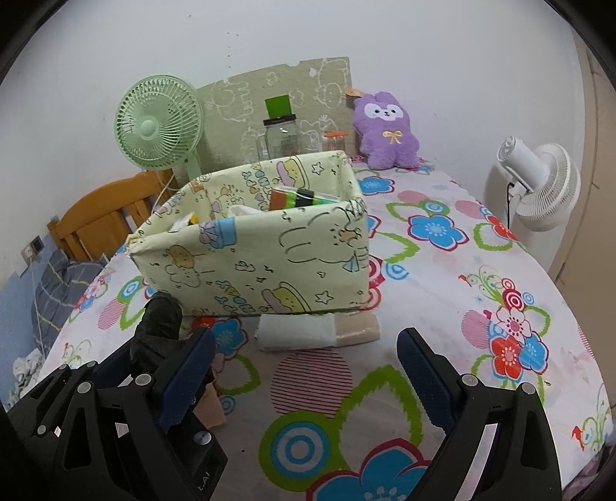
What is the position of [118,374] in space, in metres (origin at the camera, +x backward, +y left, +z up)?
(-0.102, 0.118, -0.070)

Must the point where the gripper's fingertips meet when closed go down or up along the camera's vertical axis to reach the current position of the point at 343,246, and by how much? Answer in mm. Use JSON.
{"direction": "up", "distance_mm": 48}

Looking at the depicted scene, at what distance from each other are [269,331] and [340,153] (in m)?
0.201

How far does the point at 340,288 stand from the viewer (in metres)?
0.175

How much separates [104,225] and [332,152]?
95.6cm

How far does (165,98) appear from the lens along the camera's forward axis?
305mm

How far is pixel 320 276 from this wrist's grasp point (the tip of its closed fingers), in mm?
48

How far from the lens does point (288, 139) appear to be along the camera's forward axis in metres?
0.445

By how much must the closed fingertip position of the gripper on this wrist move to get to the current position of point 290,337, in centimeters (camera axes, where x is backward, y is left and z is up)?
(-4.2, 1.3, -1.8)

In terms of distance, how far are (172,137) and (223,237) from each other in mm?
375

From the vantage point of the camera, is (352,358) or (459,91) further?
(459,91)

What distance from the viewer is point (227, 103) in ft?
1.642

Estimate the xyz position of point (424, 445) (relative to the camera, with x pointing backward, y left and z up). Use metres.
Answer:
(-0.099, -0.073, -0.111)

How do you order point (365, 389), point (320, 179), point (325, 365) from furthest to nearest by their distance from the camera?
1. point (320, 179)
2. point (325, 365)
3. point (365, 389)

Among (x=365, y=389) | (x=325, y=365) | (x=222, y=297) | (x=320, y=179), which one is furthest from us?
(x=320, y=179)

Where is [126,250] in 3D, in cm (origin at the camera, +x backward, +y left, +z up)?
(-15.5, 14.9, 1.1)

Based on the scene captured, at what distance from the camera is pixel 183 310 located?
8.03 inches

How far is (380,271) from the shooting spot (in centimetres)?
22.7

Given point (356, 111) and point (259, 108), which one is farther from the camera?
point (259, 108)

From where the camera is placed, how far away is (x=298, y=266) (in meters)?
0.163

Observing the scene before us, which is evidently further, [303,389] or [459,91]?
[459,91]

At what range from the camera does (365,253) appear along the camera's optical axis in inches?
6.16

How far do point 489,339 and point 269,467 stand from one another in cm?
18.6

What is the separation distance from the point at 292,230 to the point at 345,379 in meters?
0.107

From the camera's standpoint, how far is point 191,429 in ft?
0.218

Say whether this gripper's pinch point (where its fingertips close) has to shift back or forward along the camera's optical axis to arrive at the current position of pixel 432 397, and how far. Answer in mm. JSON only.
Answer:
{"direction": "back", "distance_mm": 58}

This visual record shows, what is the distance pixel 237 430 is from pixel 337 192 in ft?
0.850
